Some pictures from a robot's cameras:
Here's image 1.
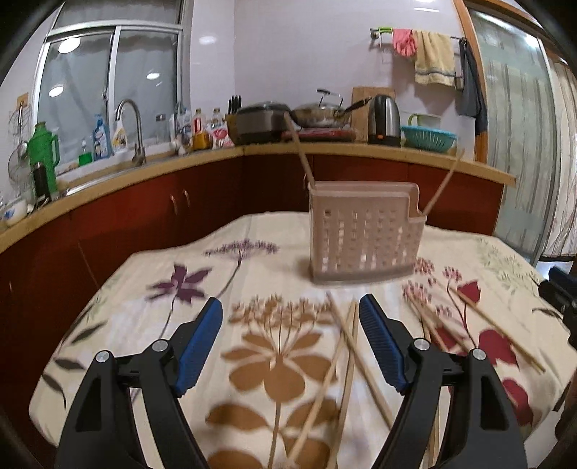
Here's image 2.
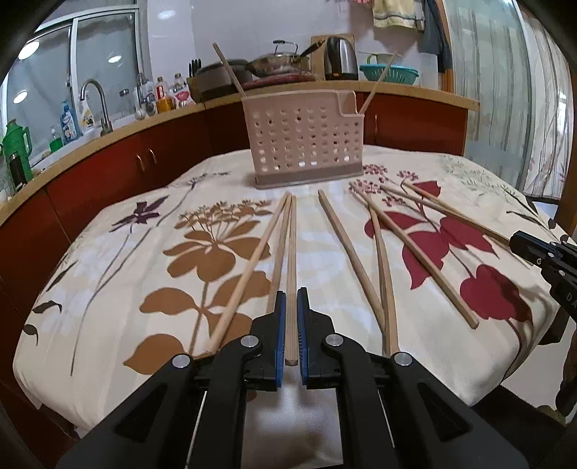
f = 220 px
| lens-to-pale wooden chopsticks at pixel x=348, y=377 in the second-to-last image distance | 0.193 metres |
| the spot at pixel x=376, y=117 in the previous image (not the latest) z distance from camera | 0.730 metres |
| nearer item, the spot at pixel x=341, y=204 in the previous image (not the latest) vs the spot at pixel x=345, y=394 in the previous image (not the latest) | the spot at pixel x=345, y=394 in the previous image (not the latest) |
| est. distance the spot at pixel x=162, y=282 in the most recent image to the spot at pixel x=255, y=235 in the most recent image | 0.115 metres |
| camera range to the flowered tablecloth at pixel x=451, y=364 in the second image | 0.102 metres |
